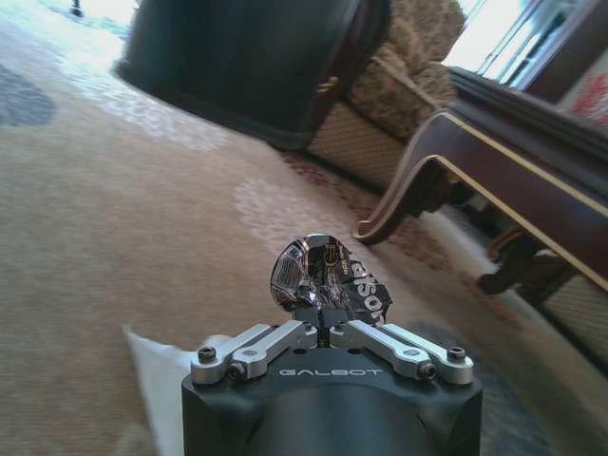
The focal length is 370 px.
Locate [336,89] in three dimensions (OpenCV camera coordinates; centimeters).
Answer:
(13.0, -48.5, 127.2)

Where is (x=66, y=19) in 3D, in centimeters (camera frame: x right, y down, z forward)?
(-72.1, -65.6, 114.0)

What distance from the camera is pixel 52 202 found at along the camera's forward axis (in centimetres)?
48.9

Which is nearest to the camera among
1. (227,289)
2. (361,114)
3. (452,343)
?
(227,289)

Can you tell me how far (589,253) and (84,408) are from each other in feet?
2.396

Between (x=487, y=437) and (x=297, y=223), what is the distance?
568 millimetres

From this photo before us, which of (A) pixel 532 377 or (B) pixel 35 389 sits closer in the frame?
(B) pixel 35 389

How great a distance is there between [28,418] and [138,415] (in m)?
0.083

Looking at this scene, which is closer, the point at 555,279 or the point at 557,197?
the point at 557,197

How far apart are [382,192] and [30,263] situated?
1.464 metres

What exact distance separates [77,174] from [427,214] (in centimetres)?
181.0

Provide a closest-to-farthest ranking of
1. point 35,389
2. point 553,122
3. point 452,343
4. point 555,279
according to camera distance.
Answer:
point 35,389 < point 553,122 < point 452,343 < point 555,279

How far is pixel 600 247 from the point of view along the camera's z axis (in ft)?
1.945

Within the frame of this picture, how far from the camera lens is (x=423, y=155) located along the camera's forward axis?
37.55 inches

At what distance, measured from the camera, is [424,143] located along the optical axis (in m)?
0.961

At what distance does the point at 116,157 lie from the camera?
670 millimetres

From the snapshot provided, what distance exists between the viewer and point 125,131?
776 millimetres

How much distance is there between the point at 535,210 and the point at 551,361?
0.782m

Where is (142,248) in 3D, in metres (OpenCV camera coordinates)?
(-0.218, 0.024, 0.519)

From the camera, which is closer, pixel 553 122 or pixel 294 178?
pixel 553 122

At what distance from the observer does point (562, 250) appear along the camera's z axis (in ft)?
2.087

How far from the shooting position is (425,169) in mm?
958

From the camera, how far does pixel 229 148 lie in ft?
3.475
